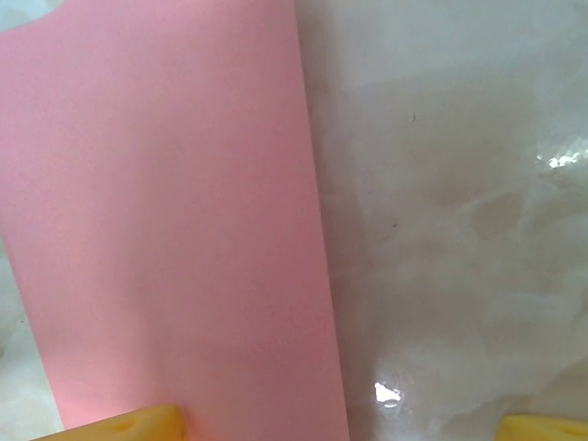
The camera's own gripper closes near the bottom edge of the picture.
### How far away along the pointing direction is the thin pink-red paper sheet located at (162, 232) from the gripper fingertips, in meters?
Around 0.009 m.

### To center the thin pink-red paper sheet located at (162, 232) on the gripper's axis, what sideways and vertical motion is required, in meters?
0.037 m left and 0.042 m up.

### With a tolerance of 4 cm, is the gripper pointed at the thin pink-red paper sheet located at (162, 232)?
Nope.

